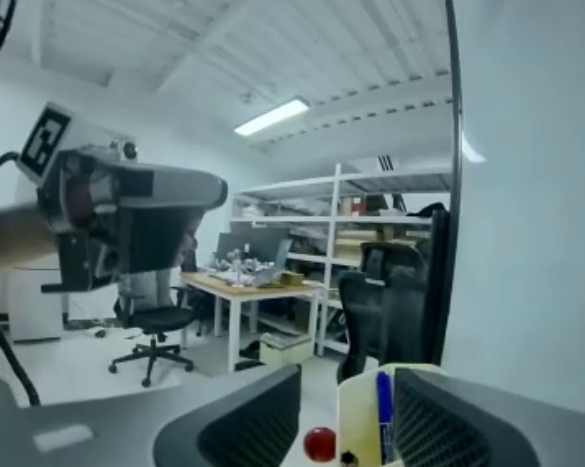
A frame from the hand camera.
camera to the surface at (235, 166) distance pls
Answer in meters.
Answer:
The depth is 3.72 meters.
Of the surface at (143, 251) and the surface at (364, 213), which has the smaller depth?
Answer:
The surface at (143, 251) is in front.
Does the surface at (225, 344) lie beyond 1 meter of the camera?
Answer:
yep
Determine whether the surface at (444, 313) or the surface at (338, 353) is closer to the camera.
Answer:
It's the surface at (444, 313).
